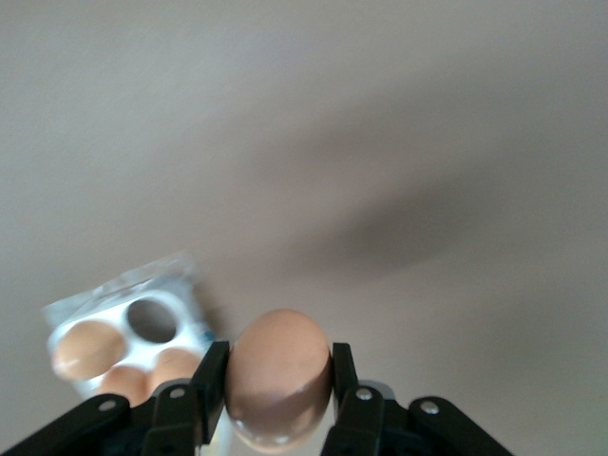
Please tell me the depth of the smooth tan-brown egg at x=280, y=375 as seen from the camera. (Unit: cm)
I'd estimate 12.8cm.
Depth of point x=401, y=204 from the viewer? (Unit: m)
Roughly 0.281m.
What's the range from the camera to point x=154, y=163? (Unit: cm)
Somewhere near 26.3cm.
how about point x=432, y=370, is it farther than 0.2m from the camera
Yes
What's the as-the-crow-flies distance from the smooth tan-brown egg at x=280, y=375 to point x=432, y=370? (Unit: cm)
Roughly 24.9cm.
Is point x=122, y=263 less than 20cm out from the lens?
No
